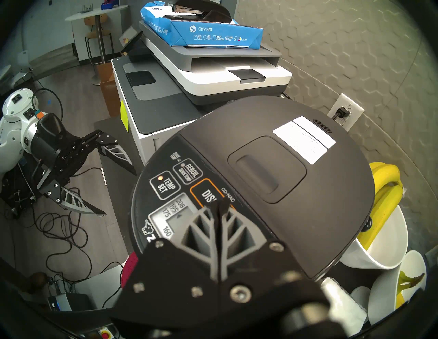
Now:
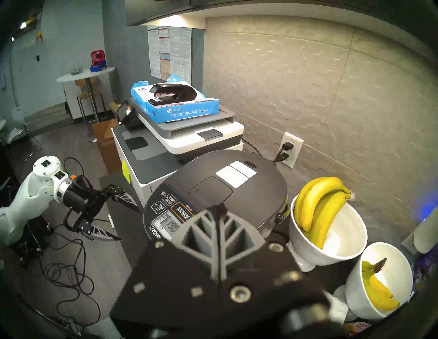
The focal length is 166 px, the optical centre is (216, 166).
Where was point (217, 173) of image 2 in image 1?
[275, 132]
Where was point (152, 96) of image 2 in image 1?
[169, 11]
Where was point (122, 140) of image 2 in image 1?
[122, 73]
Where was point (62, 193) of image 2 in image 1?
[30, 139]
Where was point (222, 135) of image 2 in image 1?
[263, 79]
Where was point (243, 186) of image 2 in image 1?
[321, 162]
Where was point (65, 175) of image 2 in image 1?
[35, 114]
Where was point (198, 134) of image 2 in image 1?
[231, 71]
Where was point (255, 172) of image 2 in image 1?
[333, 140]
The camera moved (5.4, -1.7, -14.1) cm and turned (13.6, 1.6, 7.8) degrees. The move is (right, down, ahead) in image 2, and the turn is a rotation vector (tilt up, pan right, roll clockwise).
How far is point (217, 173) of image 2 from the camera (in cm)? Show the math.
Same point in image 1: (275, 132)
Lens distortion: small
Without the rotation = (275, 132) rotated by (-13.6, -1.6, -7.8) degrees = (266, 165)
Disparity in x = 266 - 217 = 49 px
Pixels from centre = 266 - 216 = 50 px
Depth = (focal length × move right - pixels from centre × move ahead) / disparity = (166 × 5.4 - 50 × (-14.1)) / 49 = (896.4 - (-705)) / 49 = 1601.4 / 49 = 32.7 cm
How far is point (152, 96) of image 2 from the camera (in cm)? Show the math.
Same point in image 1: (169, 11)
Lens distortion: too large to triangulate
Depth ≈ 55.9 cm
